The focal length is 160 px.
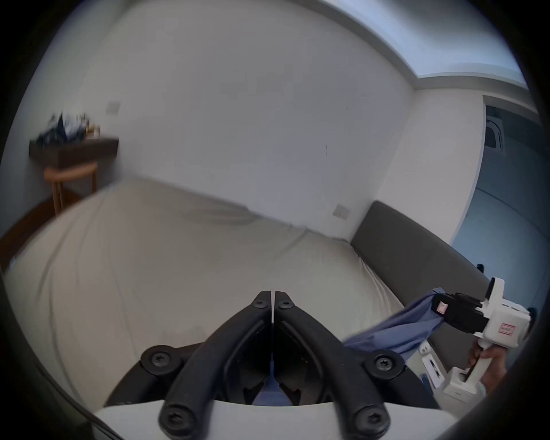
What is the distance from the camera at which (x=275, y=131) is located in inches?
40.44

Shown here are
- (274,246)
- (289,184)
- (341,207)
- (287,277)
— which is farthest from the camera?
(341,207)

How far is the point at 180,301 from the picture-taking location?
15.88 inches

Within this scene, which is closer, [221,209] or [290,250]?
[290,250]

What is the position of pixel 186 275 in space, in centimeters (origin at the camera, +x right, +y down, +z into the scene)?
(-31.2, 19.3, 49.9)

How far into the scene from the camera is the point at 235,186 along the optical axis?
3.771 feet

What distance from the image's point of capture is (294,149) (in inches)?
43.42

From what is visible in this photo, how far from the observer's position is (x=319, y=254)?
107.0 centimetres

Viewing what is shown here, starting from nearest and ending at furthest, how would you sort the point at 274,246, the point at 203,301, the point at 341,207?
the point at 203,301 → the point at 274,246 → the point at 341,207

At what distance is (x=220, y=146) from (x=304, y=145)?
23.73 inches

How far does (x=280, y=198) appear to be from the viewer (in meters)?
1.25

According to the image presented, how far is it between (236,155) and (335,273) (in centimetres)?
100.8

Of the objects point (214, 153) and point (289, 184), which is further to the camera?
point (289, 184)

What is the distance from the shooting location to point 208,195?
3.758ft

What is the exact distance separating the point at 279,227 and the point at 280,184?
32.1 cm

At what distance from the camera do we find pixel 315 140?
1.09 metres

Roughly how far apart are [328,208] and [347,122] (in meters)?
0.75

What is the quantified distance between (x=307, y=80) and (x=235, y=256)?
1257 mm

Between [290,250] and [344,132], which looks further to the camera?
[344,132]

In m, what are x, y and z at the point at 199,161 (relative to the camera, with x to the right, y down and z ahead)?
(-0.535, -0.421, 1.027)

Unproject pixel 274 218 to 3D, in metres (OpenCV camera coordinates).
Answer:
(-0.008, -0.022, 1.305)

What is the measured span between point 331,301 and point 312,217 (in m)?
0.80

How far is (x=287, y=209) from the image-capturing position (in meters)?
1.29
